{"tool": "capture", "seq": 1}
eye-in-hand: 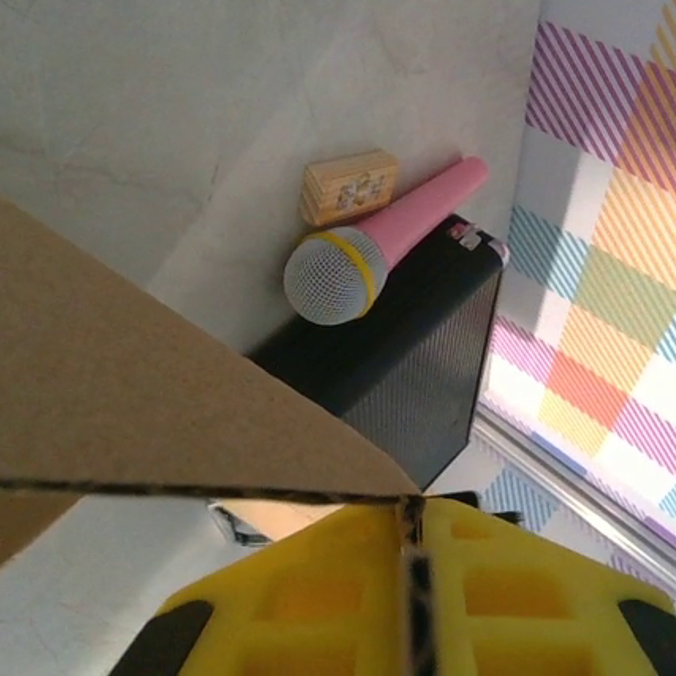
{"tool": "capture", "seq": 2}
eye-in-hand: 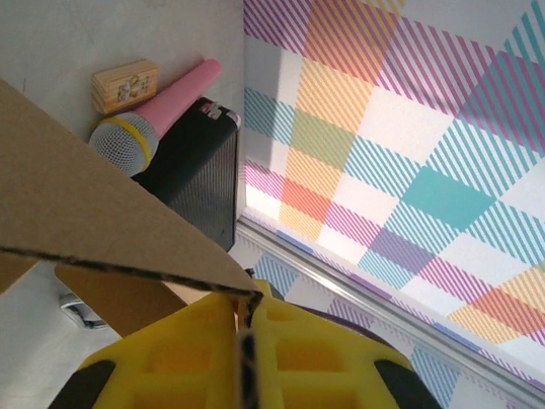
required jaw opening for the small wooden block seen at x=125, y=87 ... 3.2 cm
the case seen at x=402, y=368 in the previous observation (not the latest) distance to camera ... 38.0 cm
